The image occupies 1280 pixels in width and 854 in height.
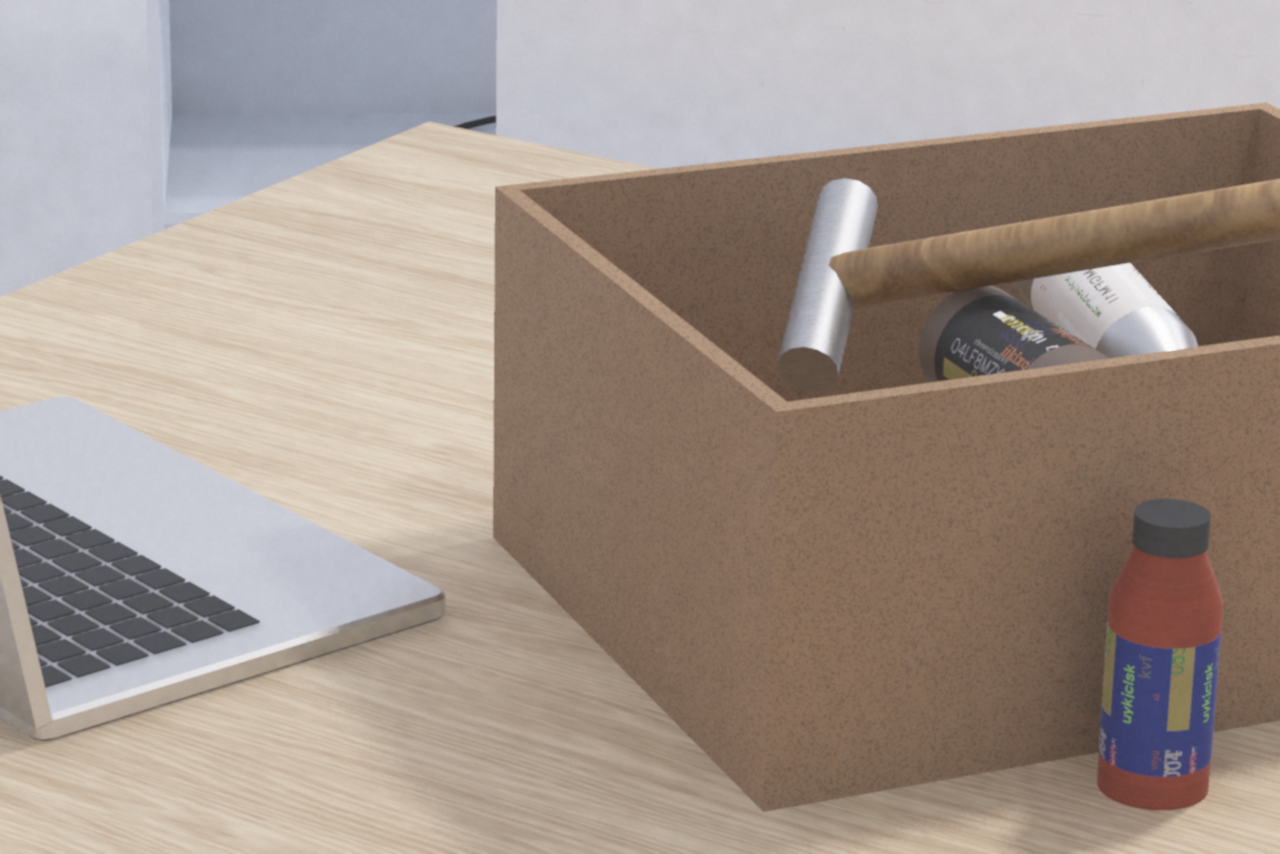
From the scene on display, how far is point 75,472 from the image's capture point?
6.051 ft

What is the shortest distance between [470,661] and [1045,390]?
0.30 meters

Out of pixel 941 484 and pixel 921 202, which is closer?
pixel 941 484

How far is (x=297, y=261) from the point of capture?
217.4cm

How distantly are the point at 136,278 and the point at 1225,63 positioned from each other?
2.059 ft

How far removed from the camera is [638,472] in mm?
1633

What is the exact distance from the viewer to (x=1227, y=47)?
2.23 metres

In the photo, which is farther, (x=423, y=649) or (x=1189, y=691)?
(x=423, y=649)

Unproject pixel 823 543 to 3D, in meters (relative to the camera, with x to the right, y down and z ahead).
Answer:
(0.071, 0.045, 1.522)

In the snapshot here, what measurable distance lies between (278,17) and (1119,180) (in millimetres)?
1509

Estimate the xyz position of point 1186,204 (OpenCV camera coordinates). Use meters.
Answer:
(0.231, -0.094, 1.655)

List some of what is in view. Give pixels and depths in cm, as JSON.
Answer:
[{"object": "bottle", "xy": [1161, 662], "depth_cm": 153.9}]

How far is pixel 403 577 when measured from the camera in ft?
5.69

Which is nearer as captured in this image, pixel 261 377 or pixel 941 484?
pixel 941 484

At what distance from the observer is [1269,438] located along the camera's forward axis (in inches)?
62.58

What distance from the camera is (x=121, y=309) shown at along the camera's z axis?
209.5cm

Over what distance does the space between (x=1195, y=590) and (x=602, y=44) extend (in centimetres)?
100.0

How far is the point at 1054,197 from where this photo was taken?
73.17 inches
